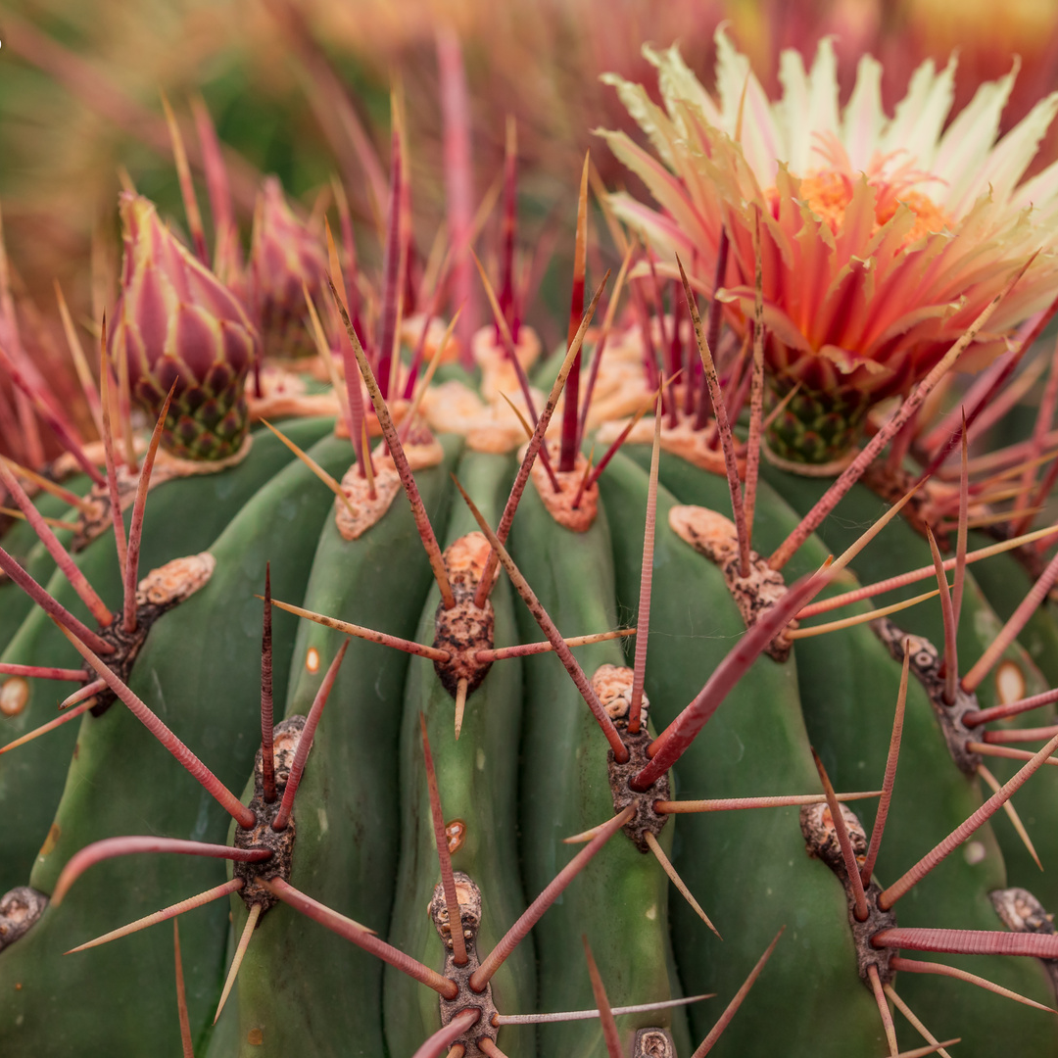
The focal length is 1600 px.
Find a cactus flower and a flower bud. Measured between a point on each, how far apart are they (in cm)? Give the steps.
Cactus flower: at (863, 224), depth ≈ 16.8 cm
Flower bud: at (180, 338), depth ≈ 18.7 cm
Offset in the image plane ≈ 7.5 cm
Depth offset = 18.7 − 16.8 = 1.9 cm
Straight-line distance = √(offset in the image plane² + depth offset²) = √(7.5² + 1.9²) = 7.7 cm
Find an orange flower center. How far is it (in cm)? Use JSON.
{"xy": [885, 202], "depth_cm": 18.1}
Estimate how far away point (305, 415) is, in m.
0.210
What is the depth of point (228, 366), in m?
0.191
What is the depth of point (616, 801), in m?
0.164
